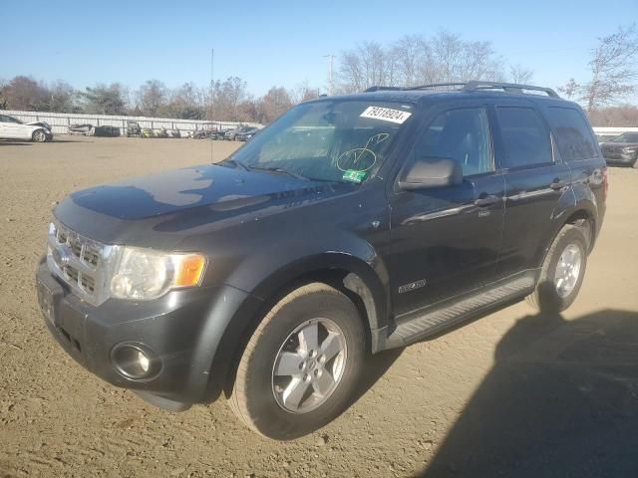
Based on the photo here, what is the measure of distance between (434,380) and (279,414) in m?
1.25

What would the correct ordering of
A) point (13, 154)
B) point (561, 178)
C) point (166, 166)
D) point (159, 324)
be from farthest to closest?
point (13, 154) → point (166, 166) → point (561, 178) → point (159, 324)

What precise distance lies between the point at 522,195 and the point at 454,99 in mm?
942

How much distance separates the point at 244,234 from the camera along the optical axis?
2.30 metres

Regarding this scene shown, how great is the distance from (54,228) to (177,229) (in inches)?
44.6

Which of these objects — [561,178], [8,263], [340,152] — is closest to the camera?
[340,152]

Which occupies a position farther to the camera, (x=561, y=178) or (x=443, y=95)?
(x=561, y=178)

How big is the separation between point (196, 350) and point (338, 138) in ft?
6.05

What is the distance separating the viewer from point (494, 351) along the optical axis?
3.73 m

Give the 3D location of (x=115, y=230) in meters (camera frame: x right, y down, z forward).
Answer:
(-0.97, -0.04, 2.29)

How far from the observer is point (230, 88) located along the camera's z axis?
35875 millimetres

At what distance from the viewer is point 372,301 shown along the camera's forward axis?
2830 millimetres

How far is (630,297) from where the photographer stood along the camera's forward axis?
4906 millimetres

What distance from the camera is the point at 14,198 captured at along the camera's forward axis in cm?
905

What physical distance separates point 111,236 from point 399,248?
1.61 m

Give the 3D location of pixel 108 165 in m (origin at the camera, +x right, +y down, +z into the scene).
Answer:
(-7.49, -2.60, 17.03)

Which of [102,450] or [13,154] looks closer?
[102,450]

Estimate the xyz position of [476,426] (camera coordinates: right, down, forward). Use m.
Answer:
(0.91, 1.09, 2.79)

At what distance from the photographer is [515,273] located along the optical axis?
397cm

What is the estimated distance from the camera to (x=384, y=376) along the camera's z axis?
11.0ft

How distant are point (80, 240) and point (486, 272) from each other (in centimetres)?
278

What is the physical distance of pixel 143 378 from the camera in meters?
2.23

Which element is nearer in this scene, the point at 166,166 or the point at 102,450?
the point at 102,450
